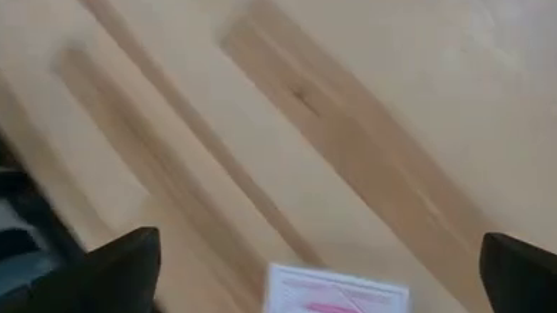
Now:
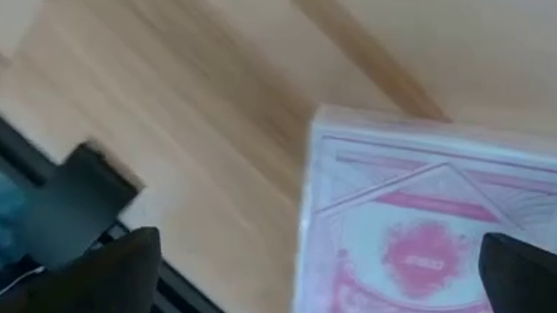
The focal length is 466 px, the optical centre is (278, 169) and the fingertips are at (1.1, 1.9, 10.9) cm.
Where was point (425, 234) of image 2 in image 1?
out of view
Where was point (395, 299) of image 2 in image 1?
out of view
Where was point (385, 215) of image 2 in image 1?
out of view
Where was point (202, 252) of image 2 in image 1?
out of view
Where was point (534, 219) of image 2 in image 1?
out of view
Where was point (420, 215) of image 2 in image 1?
out of view
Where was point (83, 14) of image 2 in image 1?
[160, 213]
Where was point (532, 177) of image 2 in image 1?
[376, 294]
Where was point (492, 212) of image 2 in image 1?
out of view
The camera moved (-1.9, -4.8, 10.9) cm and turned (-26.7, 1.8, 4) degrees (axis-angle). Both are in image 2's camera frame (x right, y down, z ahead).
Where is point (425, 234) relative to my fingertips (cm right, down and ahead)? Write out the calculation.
In image 1: out of view, so can't triangulate
Depth ~ 11.5 cm
Right of the camera = (x - centre x) * depth / focal length = (425 - 278) * 11.5 / 466 = 3.6 cm
Down from the camera = (y - centre y) * depth / focal length = (234 - 169) * 11.5 / 466 = 1.6 cm
From the fingertips = (right, down, depth) - fingertips = (3.6, 1.6, 11.5) - (1.1, 1.9, 10.9) = (2.5, -0.3, 0.6) cm
Would closing now pinch that exact spot? maybe
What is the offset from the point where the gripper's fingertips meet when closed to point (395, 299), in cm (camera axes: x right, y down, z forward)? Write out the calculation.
In image 1: out of view, so can't triangulate
Depth ~ 12.7 cm
Right of the camera = (x - centre x) * depth / focal length = (395 - 278) * 12.7 / 466 = 3.2 cm
Down from the camera = (y - centre y) * depth / focal length = (299 - 169) * 12.7 / 466 = 3.5 cm
From the fingertips = (right, down, depth) - fingertips = (3.2, 3.5, 12.7) - (1.1, 1.9, 10.9) = (2.1, 1.6, 1.8) cm
Would closing now pinch that exact spot? no
